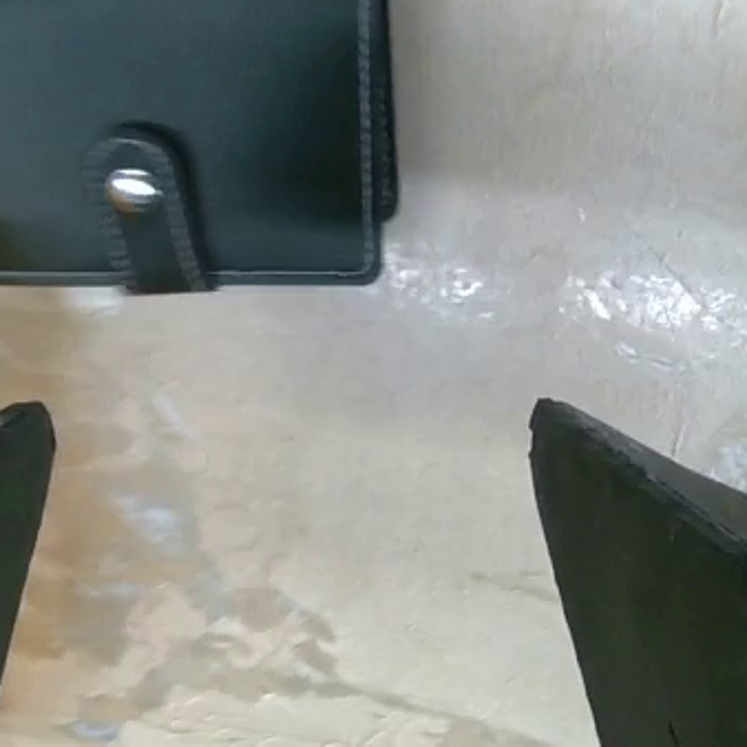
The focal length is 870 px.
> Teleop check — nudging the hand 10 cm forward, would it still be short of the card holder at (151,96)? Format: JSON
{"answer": false}
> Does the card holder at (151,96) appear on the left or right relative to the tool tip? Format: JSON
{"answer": "left"}
